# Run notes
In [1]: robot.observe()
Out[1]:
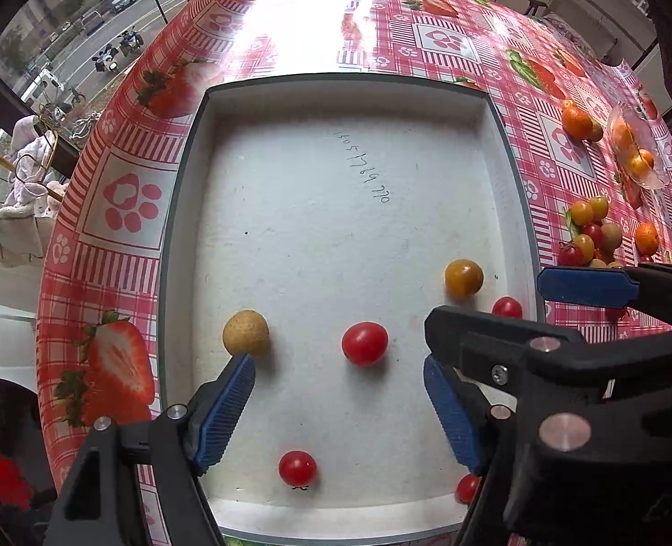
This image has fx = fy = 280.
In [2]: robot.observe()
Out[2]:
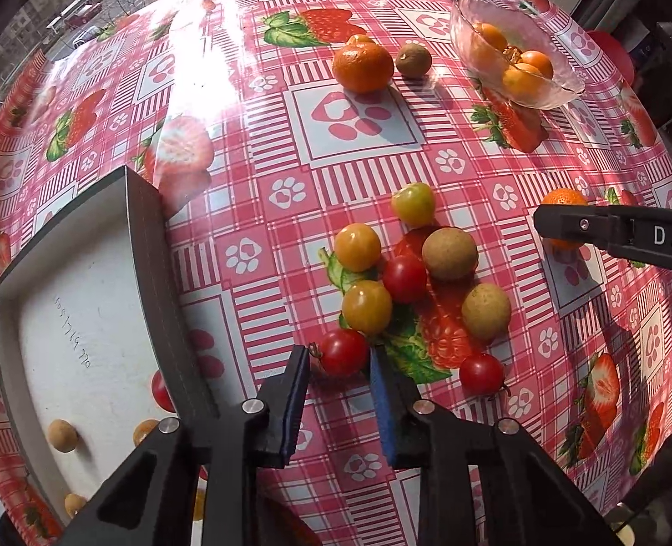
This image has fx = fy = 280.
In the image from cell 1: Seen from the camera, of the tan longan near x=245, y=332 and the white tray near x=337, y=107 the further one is the white tray.
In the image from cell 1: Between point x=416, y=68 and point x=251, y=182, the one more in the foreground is point x=251, y=182.
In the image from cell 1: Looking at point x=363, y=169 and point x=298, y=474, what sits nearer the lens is point x=298, y=474.
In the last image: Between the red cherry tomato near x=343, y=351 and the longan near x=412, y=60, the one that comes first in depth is the red cherry tomato.
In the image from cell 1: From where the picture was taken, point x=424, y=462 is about 13.6 cm away.
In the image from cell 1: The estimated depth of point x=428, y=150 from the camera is 17.5 cm.
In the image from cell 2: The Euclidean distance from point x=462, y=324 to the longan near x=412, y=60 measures 16.9 cm.
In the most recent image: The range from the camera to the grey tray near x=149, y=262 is 10.8 cm.
